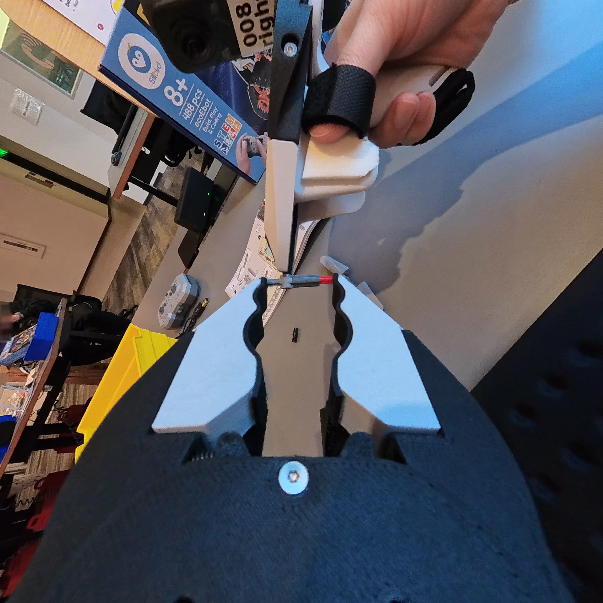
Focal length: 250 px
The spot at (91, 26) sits 333 mm from the camera.
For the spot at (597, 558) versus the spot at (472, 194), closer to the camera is the spot at (597, 558).
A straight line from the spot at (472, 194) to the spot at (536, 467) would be 187 mm long.
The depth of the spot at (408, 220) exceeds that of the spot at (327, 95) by 114 mm.
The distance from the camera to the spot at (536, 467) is 129 mm.
